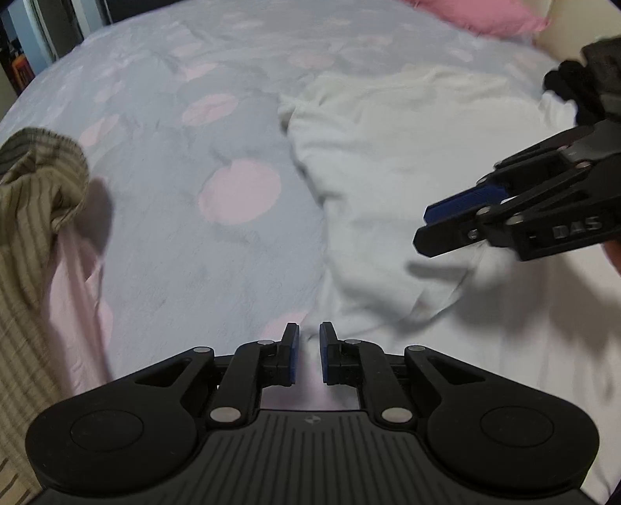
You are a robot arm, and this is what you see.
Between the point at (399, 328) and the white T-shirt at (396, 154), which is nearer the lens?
The point at (399, 328)
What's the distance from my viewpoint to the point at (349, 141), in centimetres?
Roughly 25.4 centimetres
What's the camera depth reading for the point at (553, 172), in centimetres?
Roughly 13.4 centimetres
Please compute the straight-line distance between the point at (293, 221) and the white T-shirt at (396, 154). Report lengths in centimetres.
Roughly 12.7 centimetres
